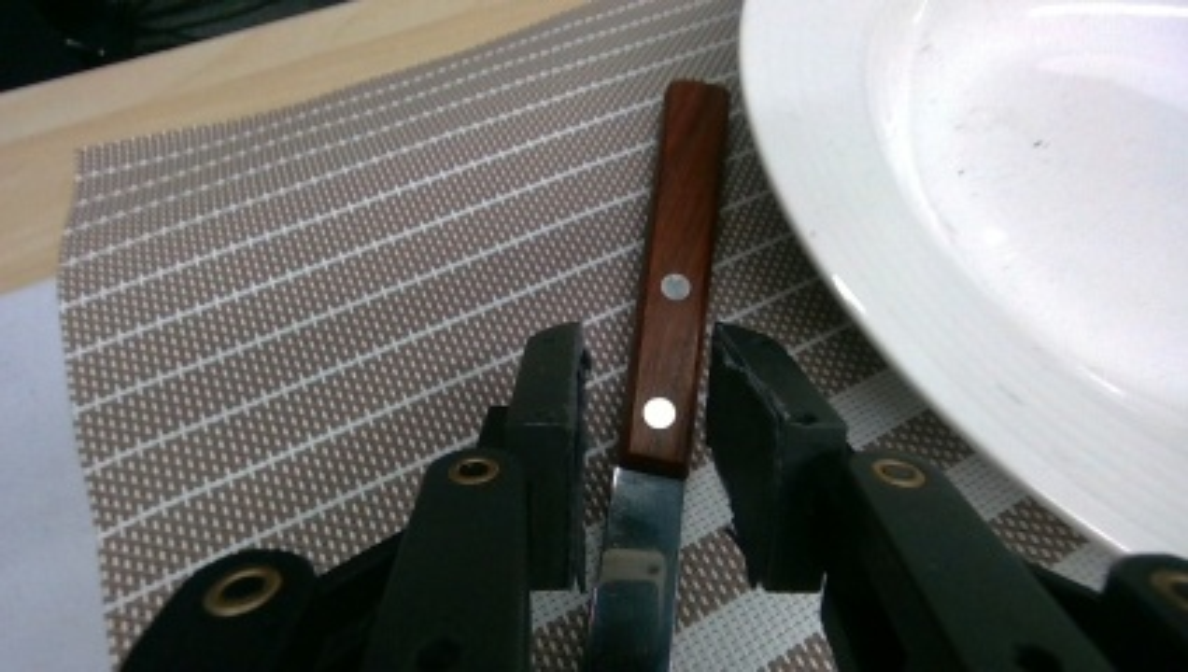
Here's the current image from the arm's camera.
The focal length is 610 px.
Question: How wide does the wooden handle measure? Use millimetres. Reply in plain English.
Answer: A gripper closing on the wooden handle needs an opening of about 13 mm.

